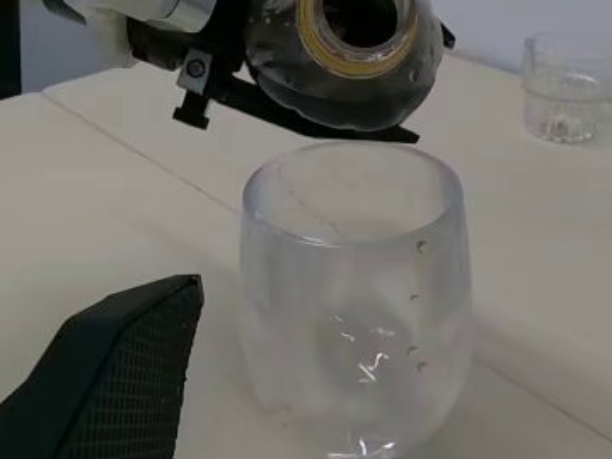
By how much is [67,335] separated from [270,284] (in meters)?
0.094

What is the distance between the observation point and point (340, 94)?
189 mm

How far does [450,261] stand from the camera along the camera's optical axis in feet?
0.553

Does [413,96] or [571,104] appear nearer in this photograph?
[413,96]

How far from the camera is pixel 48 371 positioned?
72 millimetres

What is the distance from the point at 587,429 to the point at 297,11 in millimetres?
249

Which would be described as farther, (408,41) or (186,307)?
(408,41)

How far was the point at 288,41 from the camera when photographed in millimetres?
191

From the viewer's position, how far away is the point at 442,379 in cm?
18.2

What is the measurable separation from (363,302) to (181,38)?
0.116m

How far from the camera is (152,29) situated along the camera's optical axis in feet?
0.744

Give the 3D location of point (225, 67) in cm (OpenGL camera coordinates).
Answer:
(-2.7, 5.5, -22.9)

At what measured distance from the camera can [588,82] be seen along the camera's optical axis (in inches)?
22.12

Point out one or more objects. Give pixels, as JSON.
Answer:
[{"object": "tan ring", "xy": [343, 9]}, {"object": "short clear tumbler", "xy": [570, 89]}, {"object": "wine glass", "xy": [353, 284]}]

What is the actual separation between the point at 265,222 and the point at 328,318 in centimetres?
2.8

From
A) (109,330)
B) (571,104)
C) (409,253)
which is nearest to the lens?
(109,330)

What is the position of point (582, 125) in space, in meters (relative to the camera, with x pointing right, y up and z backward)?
(0.240, 0.091, -0.567)

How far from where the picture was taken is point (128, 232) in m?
0.470
